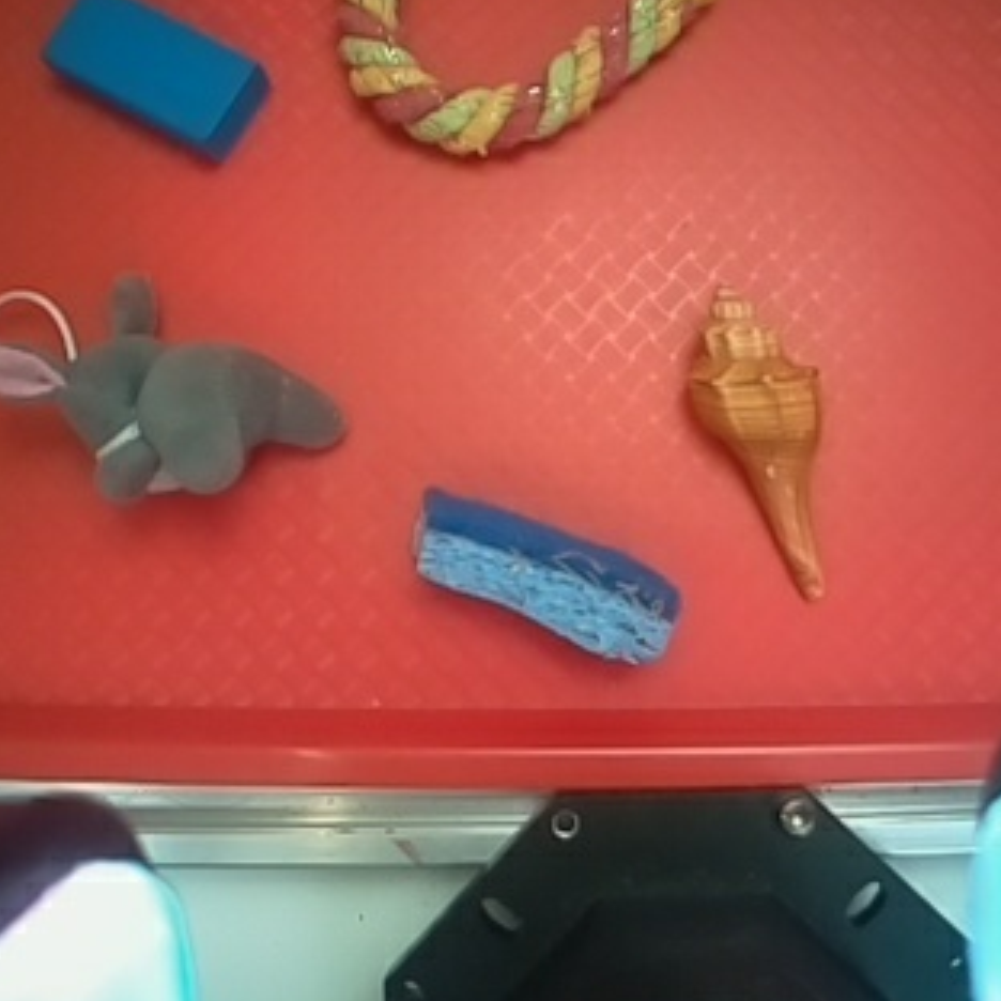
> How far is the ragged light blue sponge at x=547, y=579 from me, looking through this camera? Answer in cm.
approximately 26.5cm
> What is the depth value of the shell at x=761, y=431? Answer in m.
approximately 0.277m
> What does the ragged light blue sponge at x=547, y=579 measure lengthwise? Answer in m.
approximately 0.070m
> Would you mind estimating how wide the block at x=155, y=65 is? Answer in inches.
approximately 1.2in
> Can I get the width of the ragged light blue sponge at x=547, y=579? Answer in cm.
approximately 2.4cm
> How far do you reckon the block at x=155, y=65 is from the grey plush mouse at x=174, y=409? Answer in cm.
approximately 10.8cm
